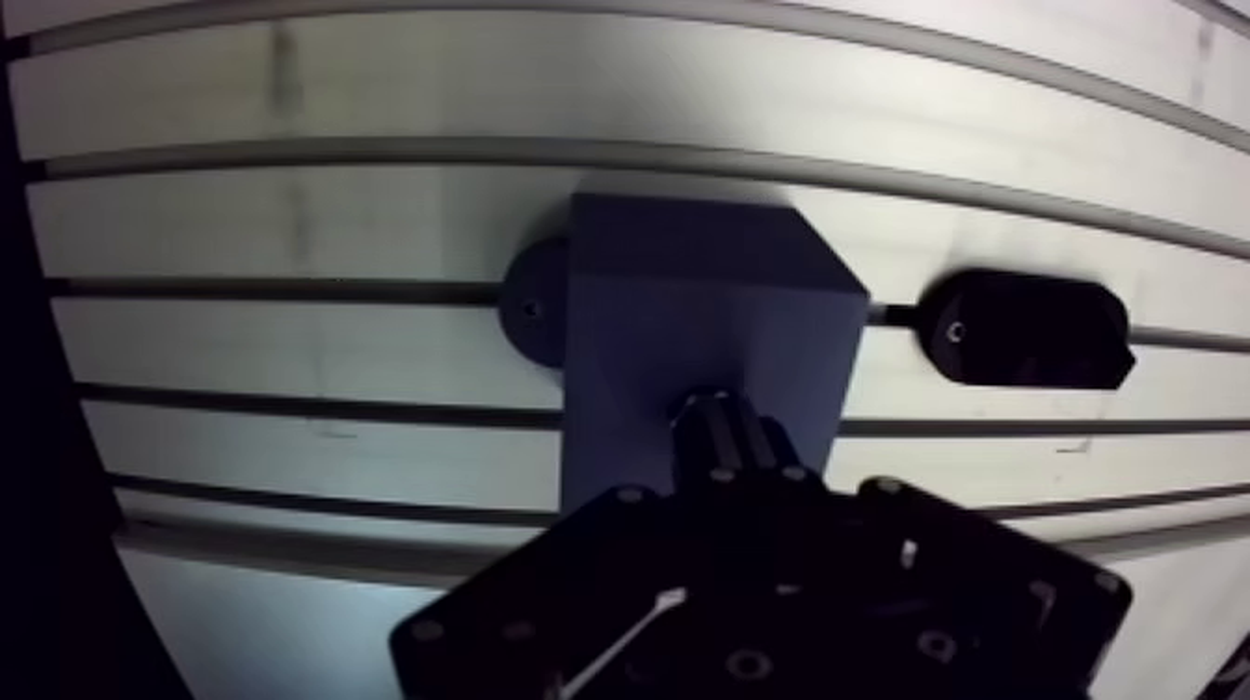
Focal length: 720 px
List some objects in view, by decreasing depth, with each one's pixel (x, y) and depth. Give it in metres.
- black plastic part: [973, 326]; 0.238 m
- dark blue round part: [532, 302]; 0.231 m
- dark blue box: [670, 298]; 0.167 m

